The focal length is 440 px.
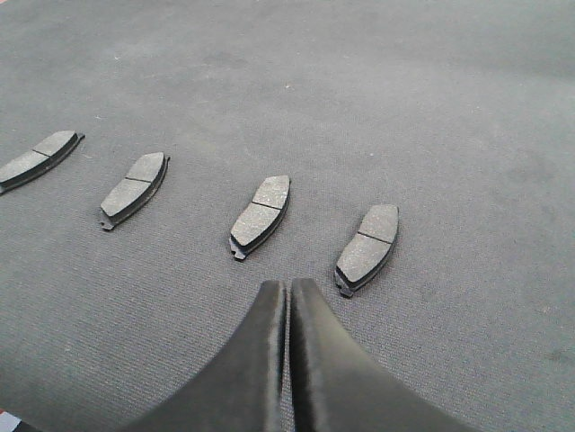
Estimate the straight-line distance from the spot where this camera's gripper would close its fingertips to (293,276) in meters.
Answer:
0.269

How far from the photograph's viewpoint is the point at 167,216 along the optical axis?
0.444m

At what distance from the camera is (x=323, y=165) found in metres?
0.494

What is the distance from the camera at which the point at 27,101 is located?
60.5 cm

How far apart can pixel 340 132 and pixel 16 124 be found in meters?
0.406

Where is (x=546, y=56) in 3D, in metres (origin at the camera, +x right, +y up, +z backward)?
(0.384, 0.216, -0.665)

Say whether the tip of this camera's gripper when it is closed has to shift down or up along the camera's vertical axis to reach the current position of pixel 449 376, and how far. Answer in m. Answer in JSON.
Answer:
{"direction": "down", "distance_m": 0.095}

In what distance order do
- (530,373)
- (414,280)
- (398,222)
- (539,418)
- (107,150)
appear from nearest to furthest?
1. (539,418)
2. (530,373)
3. (414,280)
4. (398,222)
5. (107,150)

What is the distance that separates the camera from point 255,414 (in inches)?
2.43

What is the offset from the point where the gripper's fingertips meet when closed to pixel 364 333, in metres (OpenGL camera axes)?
(0.060, -0.072, -0.228)

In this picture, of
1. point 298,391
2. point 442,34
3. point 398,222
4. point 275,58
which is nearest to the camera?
point 298,391

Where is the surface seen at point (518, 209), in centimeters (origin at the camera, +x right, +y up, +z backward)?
(22.6, -0.7, -43.9)

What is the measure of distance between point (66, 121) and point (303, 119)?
0.977 feet

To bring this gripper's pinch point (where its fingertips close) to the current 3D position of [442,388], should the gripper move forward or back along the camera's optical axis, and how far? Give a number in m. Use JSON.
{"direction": "forward", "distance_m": 0.197}

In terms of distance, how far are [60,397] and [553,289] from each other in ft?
1.286

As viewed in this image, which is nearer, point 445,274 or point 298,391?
point 298,391

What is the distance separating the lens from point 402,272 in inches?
15.27

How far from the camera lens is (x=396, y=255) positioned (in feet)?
1.317

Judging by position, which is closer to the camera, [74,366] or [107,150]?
[74,366]

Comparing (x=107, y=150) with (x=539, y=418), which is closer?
(x=539, y=418)

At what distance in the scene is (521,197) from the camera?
450mm

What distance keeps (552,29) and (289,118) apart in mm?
497

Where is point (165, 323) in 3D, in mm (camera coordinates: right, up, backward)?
(-97, -97, -360)

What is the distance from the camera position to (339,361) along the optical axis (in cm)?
7.9

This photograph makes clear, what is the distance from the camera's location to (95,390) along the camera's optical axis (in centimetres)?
32.5

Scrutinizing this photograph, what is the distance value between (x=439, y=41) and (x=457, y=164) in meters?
0.306

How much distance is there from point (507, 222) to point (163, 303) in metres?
0.323
